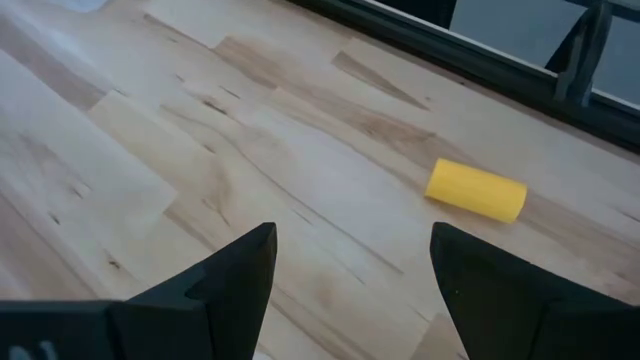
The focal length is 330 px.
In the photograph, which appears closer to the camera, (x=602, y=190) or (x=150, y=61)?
(x=602, y=190)

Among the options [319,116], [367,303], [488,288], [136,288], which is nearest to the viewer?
[488,288]

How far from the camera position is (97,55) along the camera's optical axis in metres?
0.35

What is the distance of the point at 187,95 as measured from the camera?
31.7 cm

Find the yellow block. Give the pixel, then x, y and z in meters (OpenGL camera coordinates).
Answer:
(476, 190), at (0.106, -0.006, -0.225)

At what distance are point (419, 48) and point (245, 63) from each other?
171 mm

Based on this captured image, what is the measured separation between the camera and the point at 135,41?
1.172 ft

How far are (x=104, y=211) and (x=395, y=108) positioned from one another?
0.873ft

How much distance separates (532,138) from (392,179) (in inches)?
4.65

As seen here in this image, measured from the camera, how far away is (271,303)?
0.23 m

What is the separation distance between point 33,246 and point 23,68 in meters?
0.23

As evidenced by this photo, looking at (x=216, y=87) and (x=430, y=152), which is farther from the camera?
(x=216, y=87)

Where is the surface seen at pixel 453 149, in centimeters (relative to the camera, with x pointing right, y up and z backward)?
(10.5, 2.7, -26.2)

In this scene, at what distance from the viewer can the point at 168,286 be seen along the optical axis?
62 millimetres

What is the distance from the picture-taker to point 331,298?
22.6 centimetres

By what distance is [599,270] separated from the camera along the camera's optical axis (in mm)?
214

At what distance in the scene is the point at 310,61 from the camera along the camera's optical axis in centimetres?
31.8

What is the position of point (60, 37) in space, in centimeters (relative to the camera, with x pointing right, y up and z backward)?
(-30.9, 17.0, -37.4)
